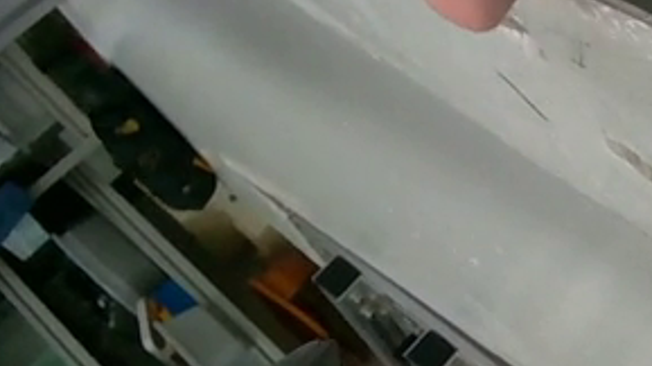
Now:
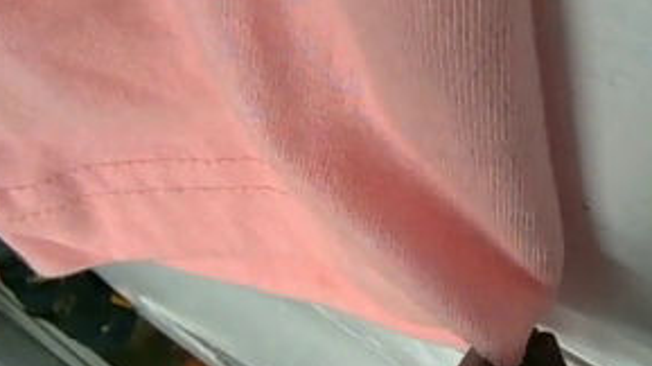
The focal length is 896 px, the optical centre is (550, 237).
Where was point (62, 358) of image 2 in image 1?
[153, 259]
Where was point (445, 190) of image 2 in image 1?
out of view
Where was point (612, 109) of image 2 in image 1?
out of view
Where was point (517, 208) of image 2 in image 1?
out of view
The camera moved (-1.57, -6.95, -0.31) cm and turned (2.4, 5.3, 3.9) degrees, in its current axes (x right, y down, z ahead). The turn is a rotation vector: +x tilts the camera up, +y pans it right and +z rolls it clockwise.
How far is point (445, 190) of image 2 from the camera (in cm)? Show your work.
Match in image 1: out of view, so can't triangulate
Depth ≈ 12.2 cm
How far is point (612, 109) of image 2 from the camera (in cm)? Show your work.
Match in image 1: out of view, so can't triangulate
Depth ≈ 9.8 cm
